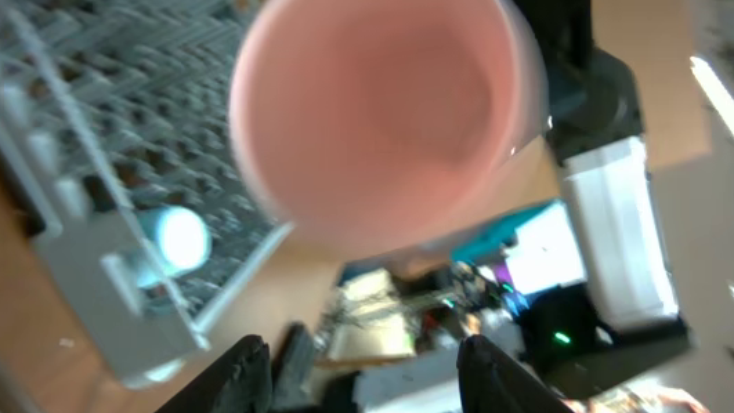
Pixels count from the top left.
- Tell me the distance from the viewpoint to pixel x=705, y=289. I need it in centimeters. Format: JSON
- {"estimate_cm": 349.5}
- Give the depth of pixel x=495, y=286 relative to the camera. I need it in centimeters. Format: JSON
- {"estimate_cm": 242.8}
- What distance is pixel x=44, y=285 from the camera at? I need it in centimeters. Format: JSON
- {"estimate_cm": 37.2}
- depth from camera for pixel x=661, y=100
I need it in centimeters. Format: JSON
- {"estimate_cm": 83.9}
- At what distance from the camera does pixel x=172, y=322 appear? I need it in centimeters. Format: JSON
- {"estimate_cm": 37.8}
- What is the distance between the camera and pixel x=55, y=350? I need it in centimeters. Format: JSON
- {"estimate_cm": 36.5}
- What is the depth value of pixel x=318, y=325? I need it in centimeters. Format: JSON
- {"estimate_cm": 82.5}
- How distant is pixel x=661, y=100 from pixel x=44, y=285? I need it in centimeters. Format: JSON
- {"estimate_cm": 98.4}
